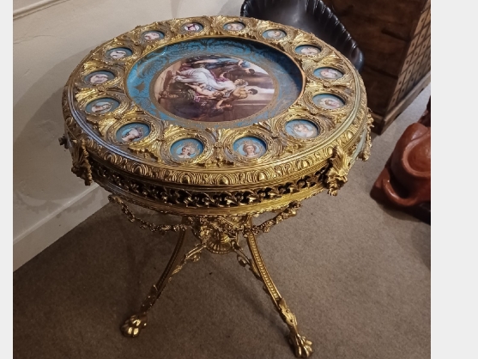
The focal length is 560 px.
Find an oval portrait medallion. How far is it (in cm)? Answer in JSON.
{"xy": [250, 147], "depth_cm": 123.4}
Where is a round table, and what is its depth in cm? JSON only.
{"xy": [214, 132], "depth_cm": 127.1}
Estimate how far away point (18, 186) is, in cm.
191.8
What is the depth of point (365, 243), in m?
2.17
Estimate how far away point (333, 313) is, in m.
1.92
